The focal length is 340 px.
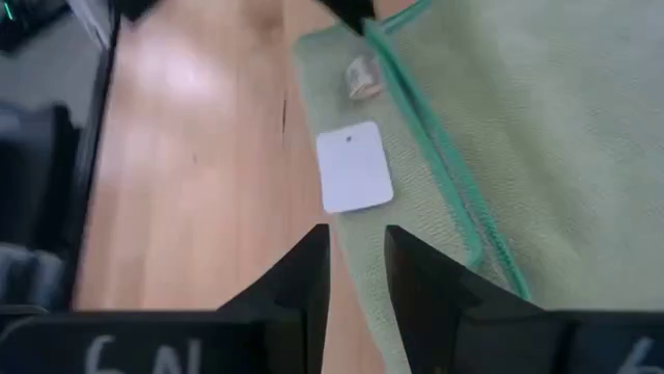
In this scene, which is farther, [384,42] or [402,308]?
[384,42]

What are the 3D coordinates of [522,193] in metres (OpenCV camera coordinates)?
(0.086, 0.003, 0.153)

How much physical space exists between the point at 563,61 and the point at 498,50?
0.031 m

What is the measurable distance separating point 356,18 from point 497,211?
0.452 ft

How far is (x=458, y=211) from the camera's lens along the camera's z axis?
16.4cm

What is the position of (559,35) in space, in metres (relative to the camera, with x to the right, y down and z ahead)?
(0.110, -0.074, 0.163)

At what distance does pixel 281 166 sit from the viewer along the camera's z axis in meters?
0.225

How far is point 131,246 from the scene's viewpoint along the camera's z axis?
0.280 m

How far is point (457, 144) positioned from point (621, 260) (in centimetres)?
8.2

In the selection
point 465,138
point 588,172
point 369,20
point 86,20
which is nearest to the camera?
point 588,172

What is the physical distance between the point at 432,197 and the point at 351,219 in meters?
0.046

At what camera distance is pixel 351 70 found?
0.215 m

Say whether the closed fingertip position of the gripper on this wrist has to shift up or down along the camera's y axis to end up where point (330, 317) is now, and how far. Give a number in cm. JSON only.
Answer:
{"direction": "down", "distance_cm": 5.1}

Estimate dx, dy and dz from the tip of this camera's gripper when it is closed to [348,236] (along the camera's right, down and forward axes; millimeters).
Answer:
(-2, 8, 80)

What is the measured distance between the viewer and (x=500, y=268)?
0.149 m

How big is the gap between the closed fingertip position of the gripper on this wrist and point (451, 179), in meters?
0.081

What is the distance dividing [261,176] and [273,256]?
5.6 centimetres

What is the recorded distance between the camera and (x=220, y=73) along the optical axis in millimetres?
283

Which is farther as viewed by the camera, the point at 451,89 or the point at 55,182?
the point at 55,182

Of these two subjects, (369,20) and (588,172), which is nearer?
(588,172)

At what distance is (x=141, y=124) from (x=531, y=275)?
33.8 centimetres

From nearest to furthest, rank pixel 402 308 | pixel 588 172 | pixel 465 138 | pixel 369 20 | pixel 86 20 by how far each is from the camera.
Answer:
pixel 402 308, pixel 588 172, pixel 465 138, pixel 369 20, pixel 86 20

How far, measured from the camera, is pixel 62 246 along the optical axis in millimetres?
317

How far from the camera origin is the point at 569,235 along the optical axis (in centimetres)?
14.1

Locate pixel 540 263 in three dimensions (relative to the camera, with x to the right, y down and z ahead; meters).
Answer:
(0.088, 0.032, 0.143)

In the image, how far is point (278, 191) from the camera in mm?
221

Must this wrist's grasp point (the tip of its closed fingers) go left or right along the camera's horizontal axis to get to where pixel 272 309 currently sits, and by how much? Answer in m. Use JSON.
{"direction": "left", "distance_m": 0.021}
